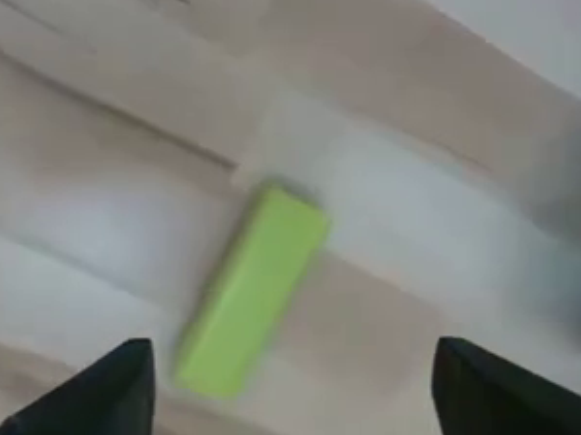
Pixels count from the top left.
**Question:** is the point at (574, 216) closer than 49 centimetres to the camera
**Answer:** Yes.

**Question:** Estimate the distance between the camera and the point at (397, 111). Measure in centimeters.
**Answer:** Maybe 23.2 centimetres.

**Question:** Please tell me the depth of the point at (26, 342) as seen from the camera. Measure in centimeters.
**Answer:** 23.0 centimetres.

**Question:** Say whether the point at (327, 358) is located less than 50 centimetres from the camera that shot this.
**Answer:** Yes.

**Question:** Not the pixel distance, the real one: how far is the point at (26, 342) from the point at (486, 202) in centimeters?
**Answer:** ~18.2 centimetres

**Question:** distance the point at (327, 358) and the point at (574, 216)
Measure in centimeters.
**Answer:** The distance is about 11.0 centimetres.

